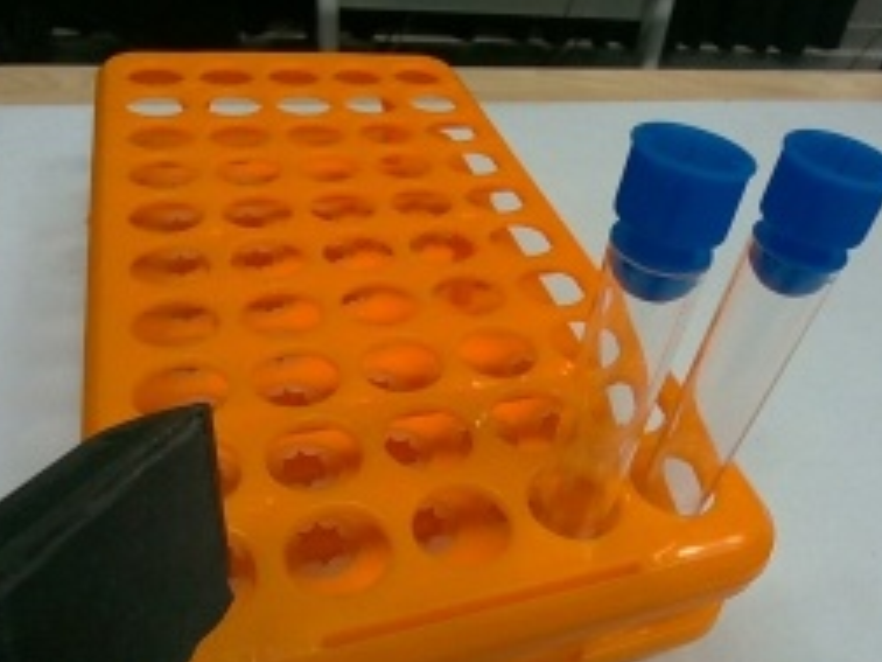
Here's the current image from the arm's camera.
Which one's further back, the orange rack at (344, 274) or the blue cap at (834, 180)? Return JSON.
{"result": "orange rack"}
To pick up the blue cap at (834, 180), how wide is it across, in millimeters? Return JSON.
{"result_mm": 15}
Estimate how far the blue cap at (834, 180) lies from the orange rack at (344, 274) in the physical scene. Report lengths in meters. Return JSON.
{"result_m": 0.125}
